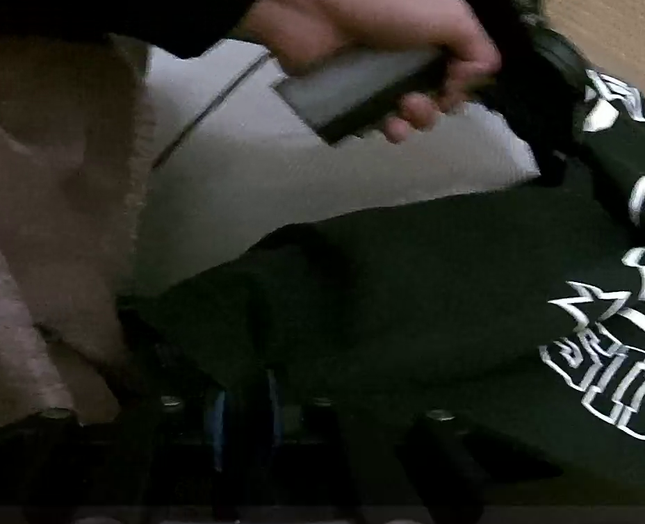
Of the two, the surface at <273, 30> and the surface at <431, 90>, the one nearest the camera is the surface at <273, 30>.
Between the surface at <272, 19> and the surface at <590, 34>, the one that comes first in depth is the surface at <272, 19>.
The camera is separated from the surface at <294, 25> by 0.218 m.
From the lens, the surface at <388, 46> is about 0.230 m away.
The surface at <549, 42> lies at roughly 0.224 m from the camera.
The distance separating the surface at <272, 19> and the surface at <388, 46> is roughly 0.056 m.
